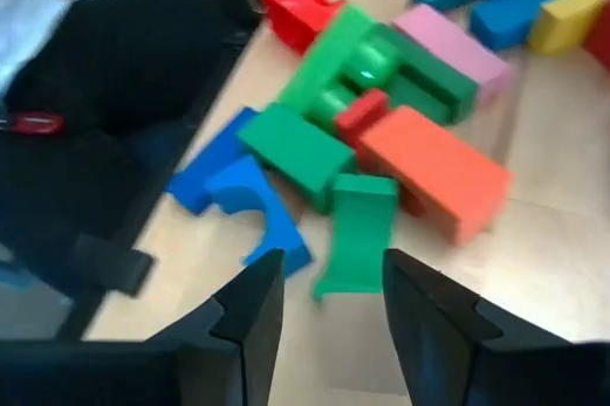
Does the green block at pixel (351, 236) lie closer than 4 centimeters to the tips of the claw?
Answer:
no
